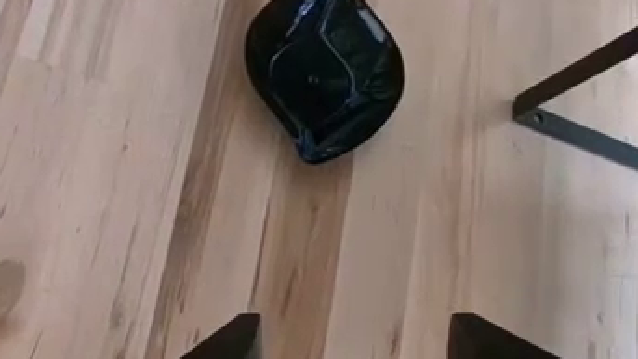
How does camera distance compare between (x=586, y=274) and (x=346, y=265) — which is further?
(x=586, y=274)

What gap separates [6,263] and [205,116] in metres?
0.117

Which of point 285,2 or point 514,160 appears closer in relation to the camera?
point 285,2

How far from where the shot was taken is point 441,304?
339 millimetres

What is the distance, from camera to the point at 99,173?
0.281 m

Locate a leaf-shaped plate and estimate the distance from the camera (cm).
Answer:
(326, 66), 31.5 cm

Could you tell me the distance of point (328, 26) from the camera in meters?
0.320

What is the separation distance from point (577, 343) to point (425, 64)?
198mm

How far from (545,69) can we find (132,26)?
10.71 inches

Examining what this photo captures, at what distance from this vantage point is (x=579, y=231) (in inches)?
15.58

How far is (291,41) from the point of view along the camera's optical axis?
1.016 feet

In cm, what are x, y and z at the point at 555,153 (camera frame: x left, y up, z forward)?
(-15.6, 1.6, 40.4)

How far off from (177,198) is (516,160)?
0.714ft

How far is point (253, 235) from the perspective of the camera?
304 mm

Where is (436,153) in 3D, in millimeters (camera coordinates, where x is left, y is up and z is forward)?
(-70, 15, 364)

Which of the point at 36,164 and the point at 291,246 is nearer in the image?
the point at 36,164

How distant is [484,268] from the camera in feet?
1.172

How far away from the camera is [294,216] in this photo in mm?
316
